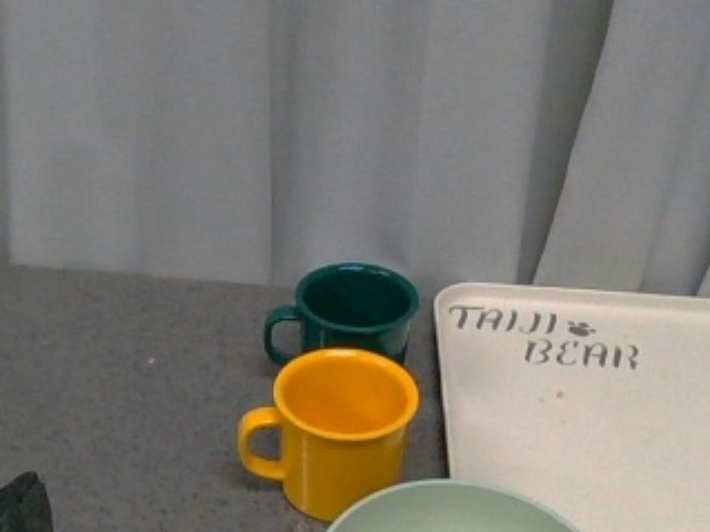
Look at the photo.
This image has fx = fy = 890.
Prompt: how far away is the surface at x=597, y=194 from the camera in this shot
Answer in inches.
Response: 25.5 inches.

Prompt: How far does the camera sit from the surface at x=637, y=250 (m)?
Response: 0.672 meters.

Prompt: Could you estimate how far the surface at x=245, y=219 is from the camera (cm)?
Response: 67.4 centimeters.

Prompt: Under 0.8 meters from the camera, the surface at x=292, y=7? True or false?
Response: True.

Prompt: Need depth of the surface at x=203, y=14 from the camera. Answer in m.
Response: 0.600 meters.

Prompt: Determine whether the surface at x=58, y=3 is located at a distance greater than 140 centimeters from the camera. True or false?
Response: False.

